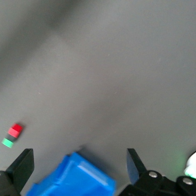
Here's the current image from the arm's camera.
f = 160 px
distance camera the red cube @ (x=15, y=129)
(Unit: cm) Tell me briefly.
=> The camera sees the red cube @ (x=15, y=129) at a depth of 63.4 centimeters.
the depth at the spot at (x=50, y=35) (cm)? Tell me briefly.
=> In this image, the depth of the spot at (x=50, y=35) is roughly 52.2 centimeters.
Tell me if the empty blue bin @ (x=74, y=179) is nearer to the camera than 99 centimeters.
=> Yes
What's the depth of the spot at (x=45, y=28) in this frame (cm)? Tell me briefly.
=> The camera sees the spot at (x=45, y=28) at a depth of 51.4 centimeters.
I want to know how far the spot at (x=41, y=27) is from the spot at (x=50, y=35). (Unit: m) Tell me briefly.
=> Between the spot at (x=41, y=27) and the spot at (x=50, y=35), the distance is 0.037 meters.
